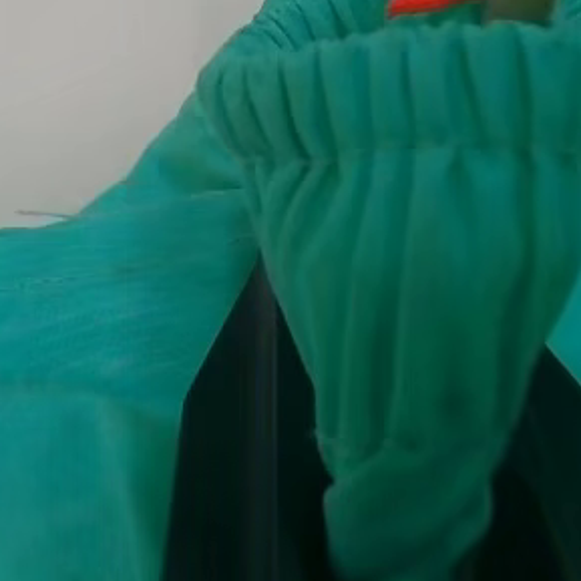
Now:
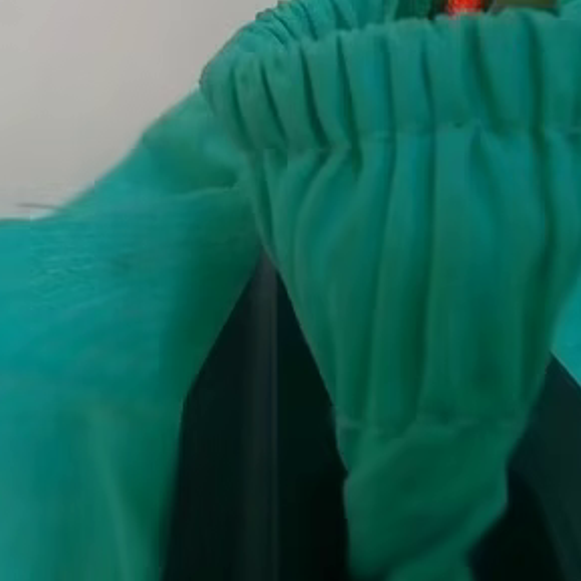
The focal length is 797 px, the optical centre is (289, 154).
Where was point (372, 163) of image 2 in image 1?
moved
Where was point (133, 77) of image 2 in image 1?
[97, 98]
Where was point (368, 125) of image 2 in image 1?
moved
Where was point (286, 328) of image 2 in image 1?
on the gripper
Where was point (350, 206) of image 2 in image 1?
moved
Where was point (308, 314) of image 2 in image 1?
on the gripper
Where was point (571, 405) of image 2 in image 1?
on the gripper
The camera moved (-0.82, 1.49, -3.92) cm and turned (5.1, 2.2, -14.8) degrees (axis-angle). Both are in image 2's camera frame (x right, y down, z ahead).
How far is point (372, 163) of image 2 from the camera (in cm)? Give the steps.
Same point in image 1: it moved, so can't triangulate
Depth by eye ≈ 5.6 cm
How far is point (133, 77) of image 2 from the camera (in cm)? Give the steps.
Same point in image 1: (97, 98)
Lens distortion: small
Corrected for the turn = (97, 98) rotated by (-5.1, -2.2, 14.8) degrees = (77, 117)
Parallax in x = 77 - 133 = -56 px
Pixels from centre = 77 - 289 = -212 px
Depth = (focal length * move right - pixels from centre * move ahead) / parallax = (797 * (-0.82) - (-212) * (-3.92)) / (-56) = (-653.54 - 831.04) / (-56) = -1484.58 / (-56) = 26.5 cm
